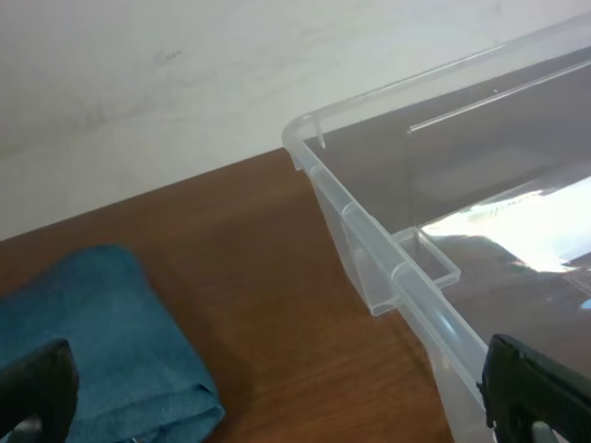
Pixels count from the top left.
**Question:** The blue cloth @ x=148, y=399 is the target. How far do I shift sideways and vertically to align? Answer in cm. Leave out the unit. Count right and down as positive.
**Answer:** [-8.1, 13.9]

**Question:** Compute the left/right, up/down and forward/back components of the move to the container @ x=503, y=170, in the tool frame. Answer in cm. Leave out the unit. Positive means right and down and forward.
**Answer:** [19.3, 5.9, 27.7]

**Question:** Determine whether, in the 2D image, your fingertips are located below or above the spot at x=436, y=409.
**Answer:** above

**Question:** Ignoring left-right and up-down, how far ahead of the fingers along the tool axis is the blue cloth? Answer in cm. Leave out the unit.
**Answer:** 10.4

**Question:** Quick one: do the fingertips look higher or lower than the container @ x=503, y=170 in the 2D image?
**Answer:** lower

